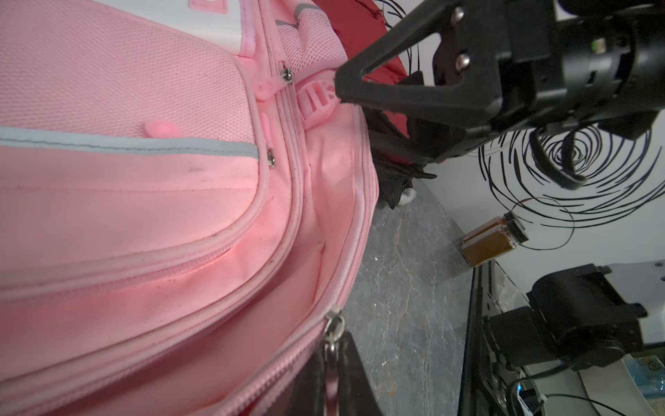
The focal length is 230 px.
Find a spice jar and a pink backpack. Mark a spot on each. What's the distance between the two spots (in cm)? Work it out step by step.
Spice jar: pixel (495, 239), depth: about 42.6 cm
Pink backpack: pixel (188, 176), depth: about 10.8 cm
Difference across the image: about 37.4 cm
Depth difference = 42.6 - 10.8 = 31.8 cm
Total distance = sqrt(difference across the image^2 + depth difference^2) = sqrt(37.4^2 + 31.8^2) = 49.1 cm
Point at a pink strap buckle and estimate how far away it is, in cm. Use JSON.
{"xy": [317, 98], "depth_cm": 17.1}
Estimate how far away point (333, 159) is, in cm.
15.8
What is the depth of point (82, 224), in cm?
8.1
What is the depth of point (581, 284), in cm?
27.1
